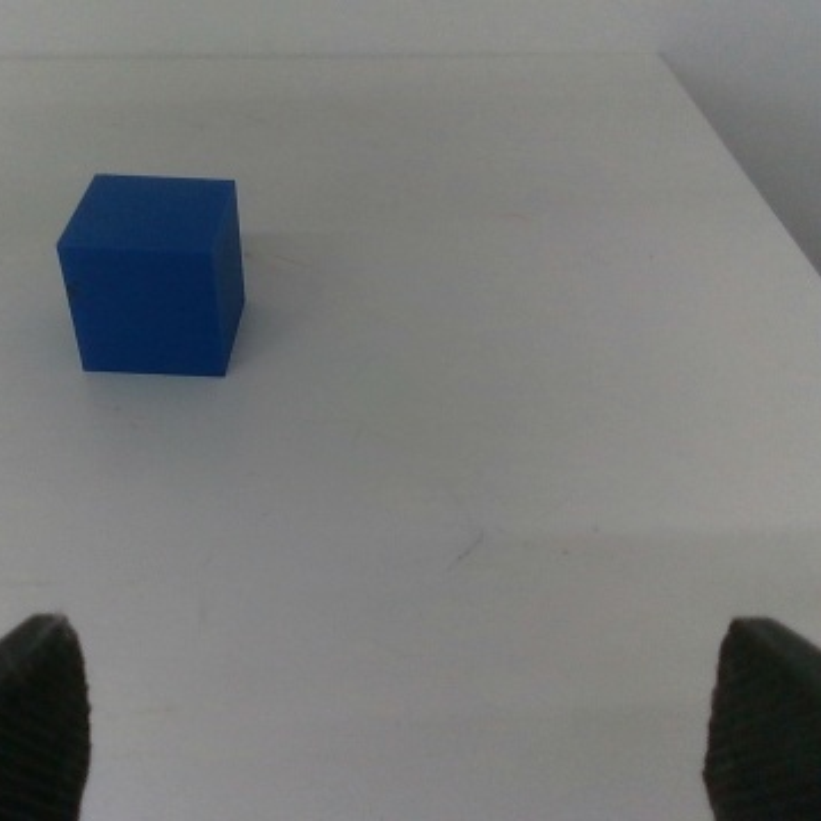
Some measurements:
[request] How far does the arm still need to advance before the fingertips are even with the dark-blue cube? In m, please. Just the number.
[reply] 0.233
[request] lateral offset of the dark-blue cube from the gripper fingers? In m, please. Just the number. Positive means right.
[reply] -0.071
